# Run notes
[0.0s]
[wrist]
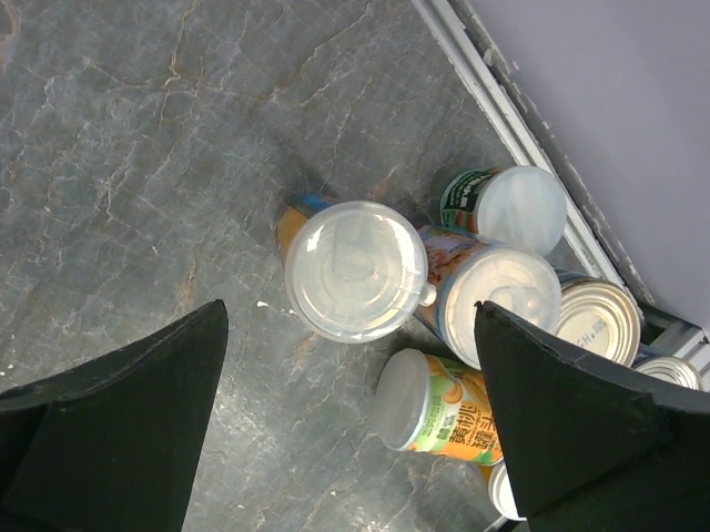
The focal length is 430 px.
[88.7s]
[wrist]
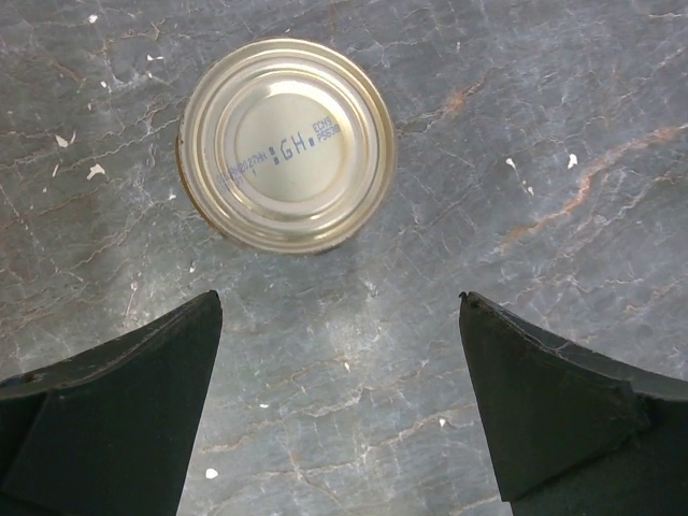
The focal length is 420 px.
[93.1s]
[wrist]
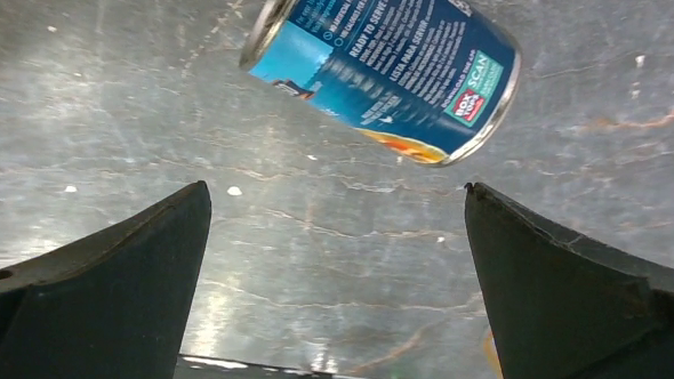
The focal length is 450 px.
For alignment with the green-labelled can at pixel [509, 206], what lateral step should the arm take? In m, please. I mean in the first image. Right by 0.105 m
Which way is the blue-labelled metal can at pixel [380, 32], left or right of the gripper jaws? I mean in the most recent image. Right
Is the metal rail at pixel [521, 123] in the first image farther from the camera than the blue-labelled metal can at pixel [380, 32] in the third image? Yes
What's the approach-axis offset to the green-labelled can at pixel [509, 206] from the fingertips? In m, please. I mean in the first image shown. Around 0.131 m
